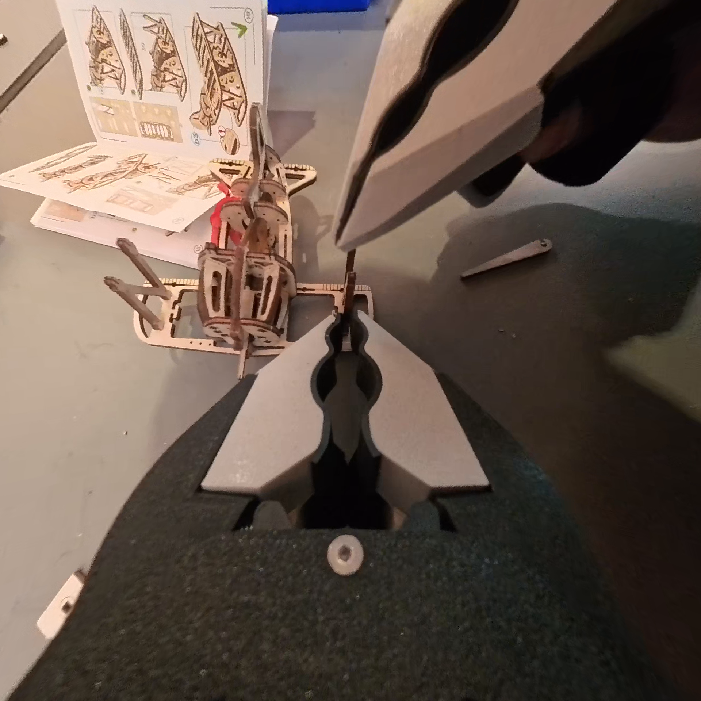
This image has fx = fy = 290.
Input: distance camera the N-shaped strut @ 137,305
Output: 13.8 centimeters
Input: Give an estimate of the distance between the N-shaped strut @ 137,305 and the open instruction booklet @ 114,114.
Output: 21.1 centimeters
Input: What's the distance between the loose wooden strut @ 504,258 and the wooden plane model @ 246,295?
Output: 14.0 centimeters
